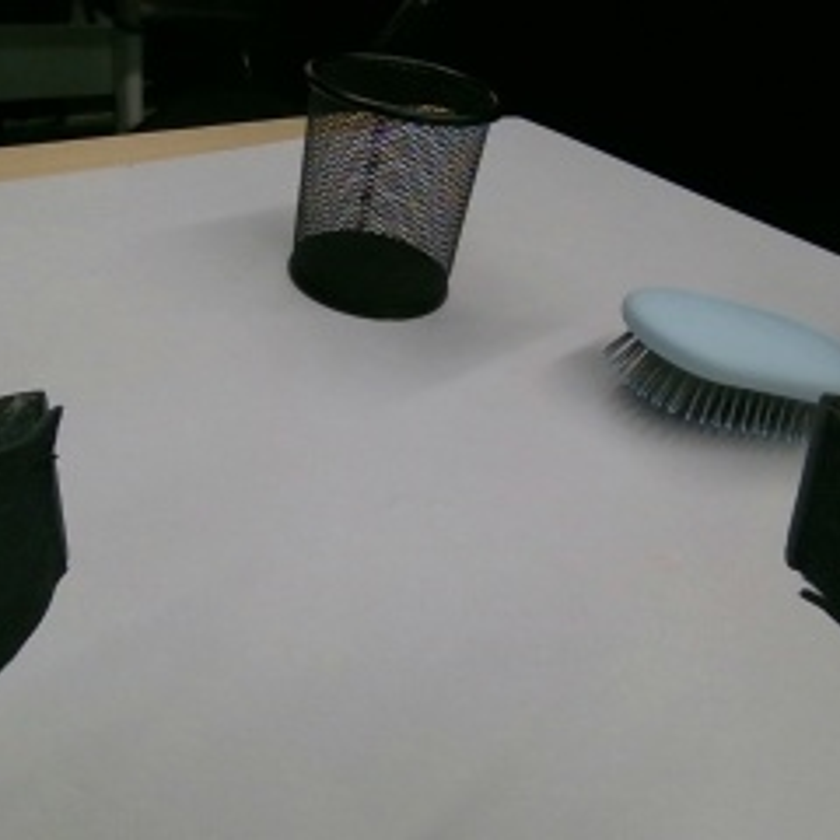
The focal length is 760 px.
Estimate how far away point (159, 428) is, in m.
0.278
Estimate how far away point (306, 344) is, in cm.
33.8
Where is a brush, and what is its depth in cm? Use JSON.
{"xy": [719, 362], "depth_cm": 30.6}
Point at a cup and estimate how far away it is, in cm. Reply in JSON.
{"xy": [400, 113], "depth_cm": 30.2}
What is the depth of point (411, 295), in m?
0.364
